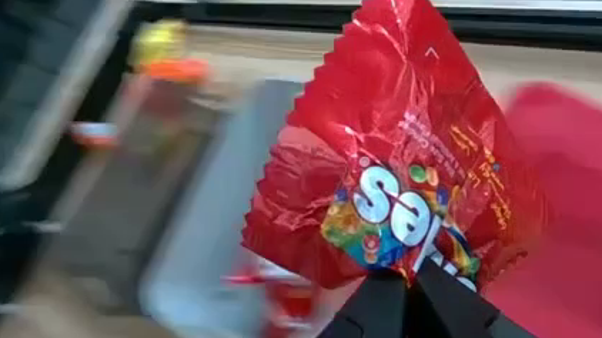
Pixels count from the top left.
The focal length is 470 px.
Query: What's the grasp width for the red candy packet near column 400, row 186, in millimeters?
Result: That'd be about 69mm.
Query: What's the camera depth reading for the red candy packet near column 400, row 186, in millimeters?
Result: The depth is 102mm.
